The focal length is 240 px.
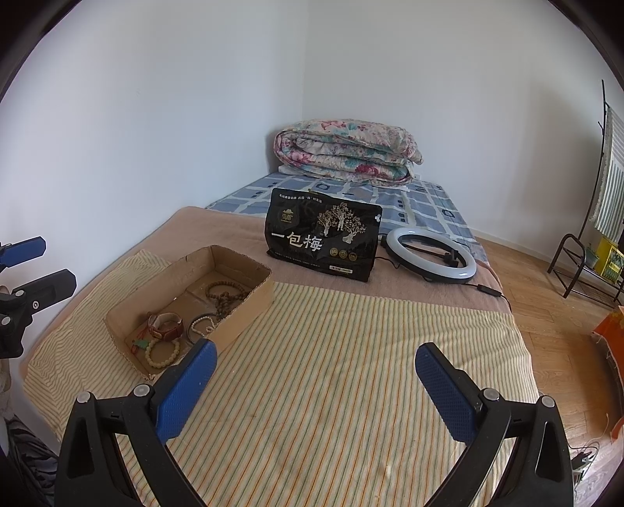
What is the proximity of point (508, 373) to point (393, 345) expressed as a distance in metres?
0.226

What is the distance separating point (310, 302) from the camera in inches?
16.40

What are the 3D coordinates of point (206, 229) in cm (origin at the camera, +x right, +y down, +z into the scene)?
(-30.4, -11.8, 62.6)

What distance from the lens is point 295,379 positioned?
29.5 cm

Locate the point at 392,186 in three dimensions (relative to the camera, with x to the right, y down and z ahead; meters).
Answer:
(0.396, -0.430, 1.120)

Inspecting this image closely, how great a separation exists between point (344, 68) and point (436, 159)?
0.876 meters

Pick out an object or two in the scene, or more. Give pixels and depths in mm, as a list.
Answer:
- bed [396,287]: 468 mm
- folded floral quilt [347,154]: 1081 mm

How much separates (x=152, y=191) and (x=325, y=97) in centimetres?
132.0

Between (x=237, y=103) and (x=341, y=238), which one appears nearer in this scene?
(x=341, y=238)

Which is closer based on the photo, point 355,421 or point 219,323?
point 355,421

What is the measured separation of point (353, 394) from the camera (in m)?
0.279

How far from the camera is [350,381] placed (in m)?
0.295

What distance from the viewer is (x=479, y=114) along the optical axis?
1.050 meters

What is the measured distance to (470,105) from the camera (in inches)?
41.09

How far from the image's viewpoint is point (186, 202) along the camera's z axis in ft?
2.366

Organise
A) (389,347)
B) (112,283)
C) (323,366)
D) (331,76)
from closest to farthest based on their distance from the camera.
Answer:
(323,366), (389,347), (112,283), (331,76)

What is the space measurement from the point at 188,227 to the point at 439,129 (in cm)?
156.0

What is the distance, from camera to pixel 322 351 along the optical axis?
334mm
